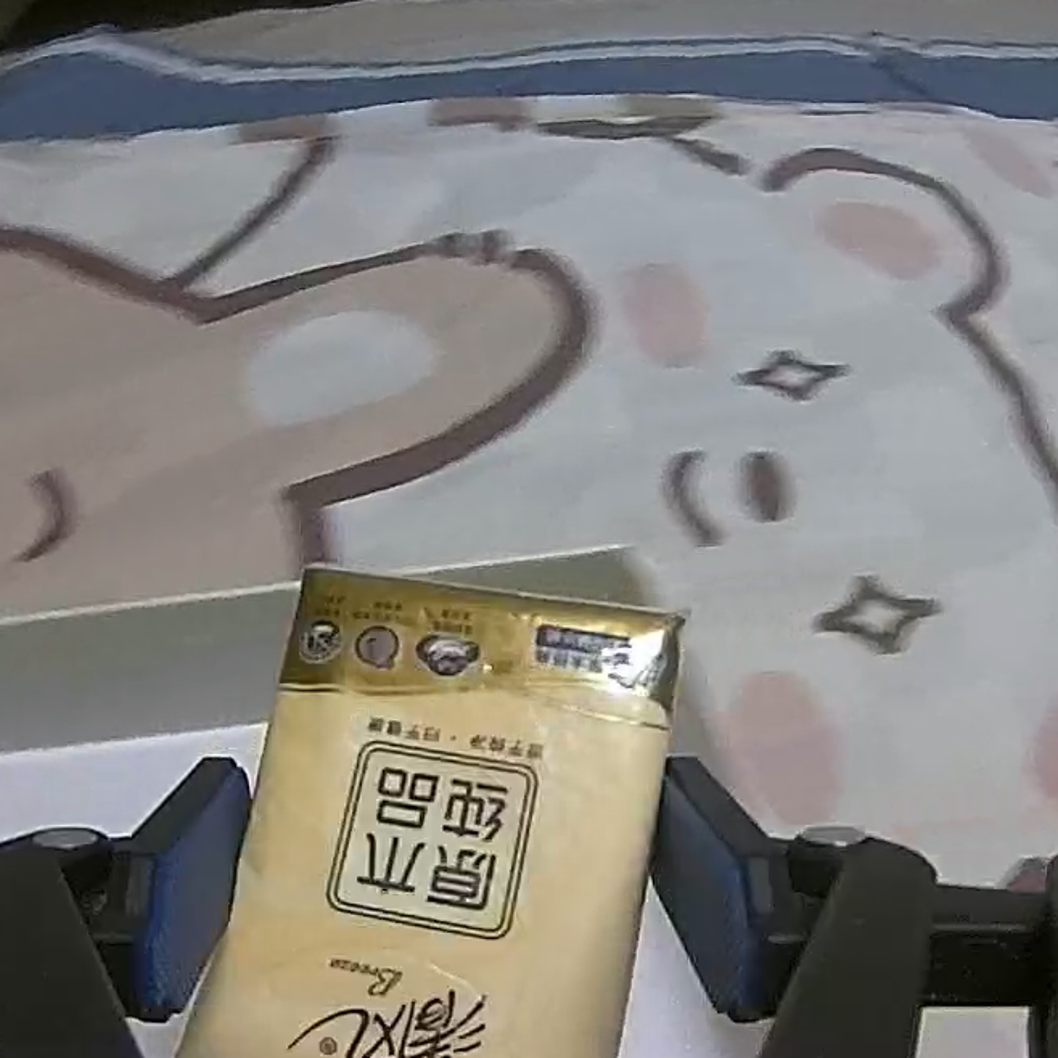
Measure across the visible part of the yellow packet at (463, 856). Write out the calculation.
Real size: about 4.8 cm
Opposite edges: (251, 823), (642, 884)
Size in the image = sqrt((642 - 251)^2 + (884 - 823)^2) = 396 px
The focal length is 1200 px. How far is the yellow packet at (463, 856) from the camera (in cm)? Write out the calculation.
Distance = focal length * real size / size in the image = 1200 * 4.8 / 396 = 14.5 cm
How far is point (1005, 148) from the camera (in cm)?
49.3
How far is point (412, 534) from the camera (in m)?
0.357
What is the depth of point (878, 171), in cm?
47.3
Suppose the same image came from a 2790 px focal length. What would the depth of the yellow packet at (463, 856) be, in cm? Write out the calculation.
Distance = focal length * real size / size in the image = 2790 * 4.8 / 396 = 33.8 cm
